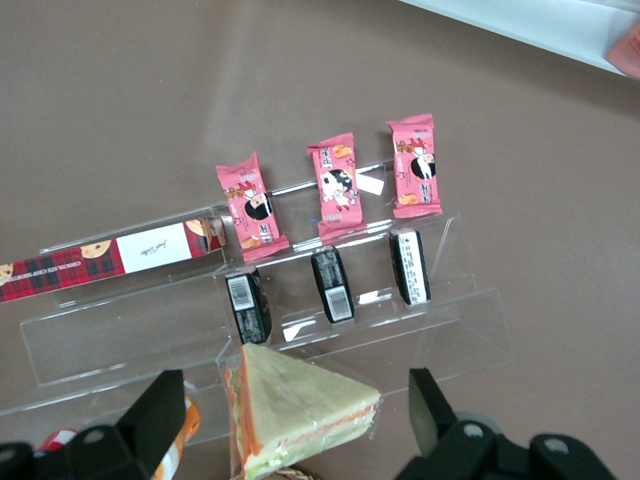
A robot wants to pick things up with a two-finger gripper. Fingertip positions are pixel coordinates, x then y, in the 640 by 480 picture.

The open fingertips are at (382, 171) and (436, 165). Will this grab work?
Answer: Yes

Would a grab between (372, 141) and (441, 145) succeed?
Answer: Yes

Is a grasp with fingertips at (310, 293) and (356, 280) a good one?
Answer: Yes

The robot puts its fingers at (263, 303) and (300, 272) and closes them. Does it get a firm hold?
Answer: No

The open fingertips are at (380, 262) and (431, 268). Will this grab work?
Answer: Yes

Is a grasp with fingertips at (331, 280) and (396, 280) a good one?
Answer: No

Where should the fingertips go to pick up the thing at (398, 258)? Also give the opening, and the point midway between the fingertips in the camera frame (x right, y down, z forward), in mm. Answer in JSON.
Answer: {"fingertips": [[383, 275], [432, 277]], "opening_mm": 53, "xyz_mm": [90, 39, 414]}

